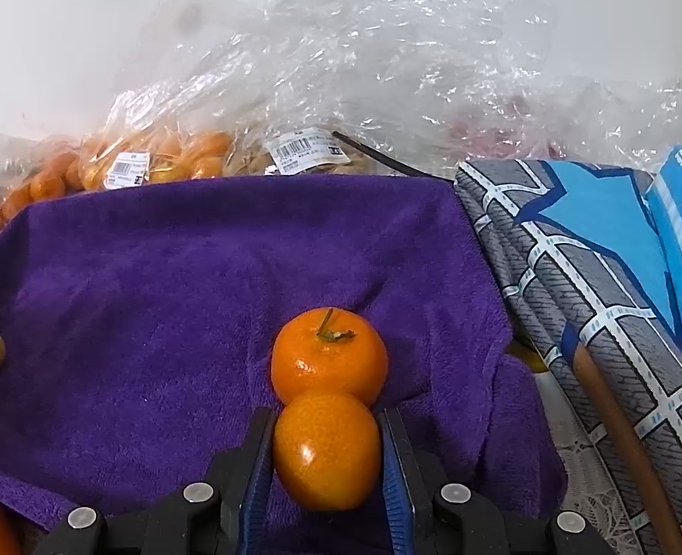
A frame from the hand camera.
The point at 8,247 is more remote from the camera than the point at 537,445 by 11.7 cm.
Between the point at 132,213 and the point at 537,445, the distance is 26.7 cm.
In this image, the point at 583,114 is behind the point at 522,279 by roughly 13.1 cm.
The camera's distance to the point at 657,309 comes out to 14.7 cm.
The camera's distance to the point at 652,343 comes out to 11.7 cm.
